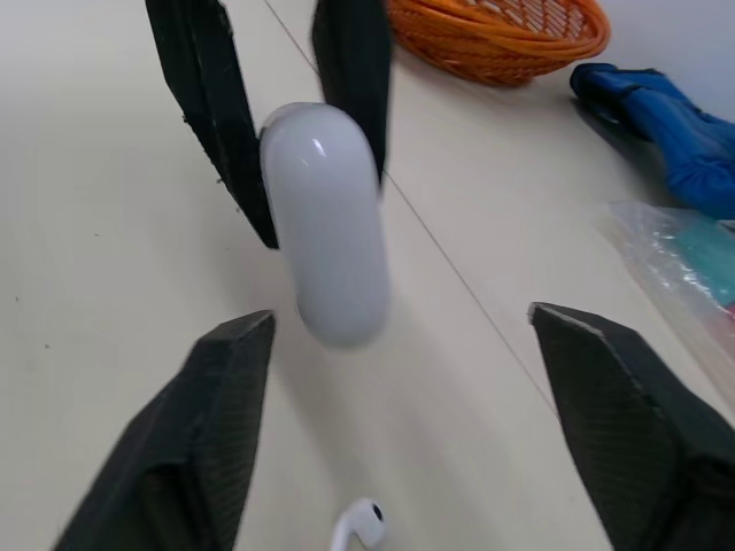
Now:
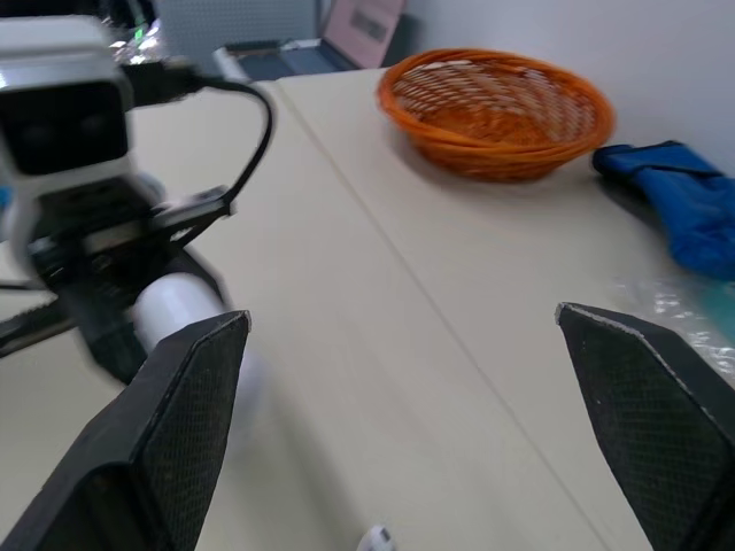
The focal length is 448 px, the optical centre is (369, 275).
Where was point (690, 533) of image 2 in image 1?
on the gripper
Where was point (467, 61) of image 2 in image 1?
out of view
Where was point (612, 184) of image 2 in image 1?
[594, 106]
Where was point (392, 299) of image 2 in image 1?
hidden
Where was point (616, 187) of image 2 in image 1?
[593, 112]
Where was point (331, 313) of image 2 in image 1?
hidden
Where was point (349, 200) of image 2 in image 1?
[301, 67]
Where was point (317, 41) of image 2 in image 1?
out of view
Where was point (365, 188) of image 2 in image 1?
hidden
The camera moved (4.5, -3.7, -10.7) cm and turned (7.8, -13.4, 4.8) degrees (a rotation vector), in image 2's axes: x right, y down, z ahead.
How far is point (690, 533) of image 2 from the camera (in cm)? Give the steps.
Same point in image 1: it moves with the camera, so can't triangulate
Estimated depth: about 6.2 cm
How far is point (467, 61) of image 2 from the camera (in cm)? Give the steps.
Same point in image 1: out of view, so can't triangulate
Estimated depth: about 67.8 cm
